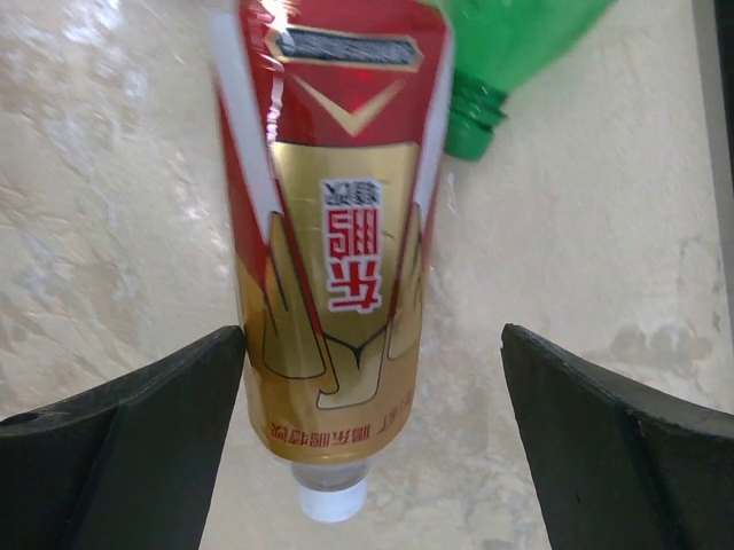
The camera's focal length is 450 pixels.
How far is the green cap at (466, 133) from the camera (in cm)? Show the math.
Real size ≈ 1.3 cm
Edges: (456, 157), (473, 121)
Apparent size = √((473 - 456)² + (157 - 121)²) = 40 px
Distance = focal length · real size / apparent size = 450 · 1.3 / 40 = 14.6 cm
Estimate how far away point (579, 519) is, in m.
0.093
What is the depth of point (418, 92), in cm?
11.7
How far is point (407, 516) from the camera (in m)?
0.242
